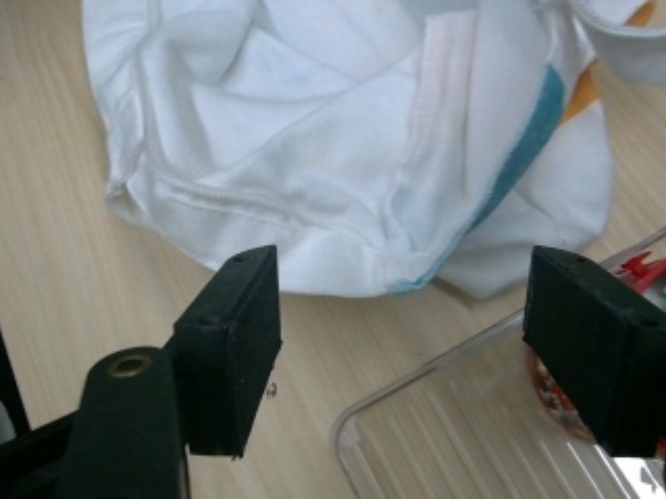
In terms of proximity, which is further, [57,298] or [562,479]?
[57,298]

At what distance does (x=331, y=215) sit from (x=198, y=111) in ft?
0.229

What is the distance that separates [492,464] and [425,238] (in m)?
0.101

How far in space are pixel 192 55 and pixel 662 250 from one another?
9.38 inches

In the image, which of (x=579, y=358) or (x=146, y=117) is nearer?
(x=579, y=358)

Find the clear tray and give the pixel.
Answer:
[413,414]

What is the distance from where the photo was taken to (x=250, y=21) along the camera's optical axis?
0.753 feet

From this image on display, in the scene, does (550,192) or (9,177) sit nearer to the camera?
(550,192)

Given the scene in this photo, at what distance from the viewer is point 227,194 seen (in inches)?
5.94

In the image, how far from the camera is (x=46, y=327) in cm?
21.5

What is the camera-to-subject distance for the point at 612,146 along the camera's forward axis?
229mm

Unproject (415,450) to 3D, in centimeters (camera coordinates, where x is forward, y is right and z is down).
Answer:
(19.0, 3.5, 8.5)

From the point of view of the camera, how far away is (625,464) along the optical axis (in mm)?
183

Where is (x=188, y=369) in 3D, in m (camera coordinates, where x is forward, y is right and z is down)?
(0.071, -0.022, 0.018)

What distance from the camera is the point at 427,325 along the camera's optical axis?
0.207 metres

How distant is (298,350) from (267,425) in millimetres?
34

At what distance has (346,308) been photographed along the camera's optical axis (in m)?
0.211

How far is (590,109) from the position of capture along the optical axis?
196 mm
